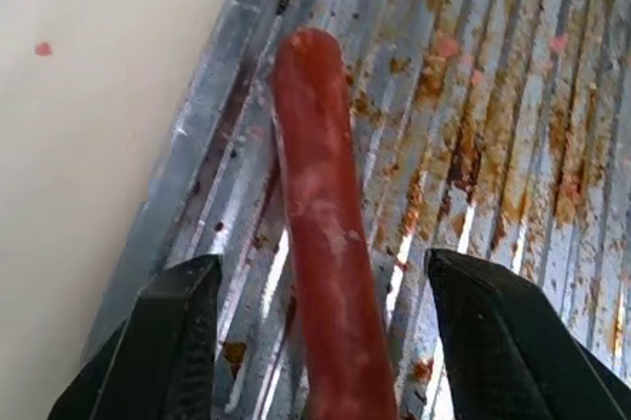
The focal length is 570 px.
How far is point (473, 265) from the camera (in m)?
0.10
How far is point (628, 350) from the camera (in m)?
0.12
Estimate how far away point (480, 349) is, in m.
0.09
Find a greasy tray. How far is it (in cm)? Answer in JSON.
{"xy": [573, 149], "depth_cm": 13.2}
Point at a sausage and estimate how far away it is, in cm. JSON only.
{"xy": [351, 377], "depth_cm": 9.8}
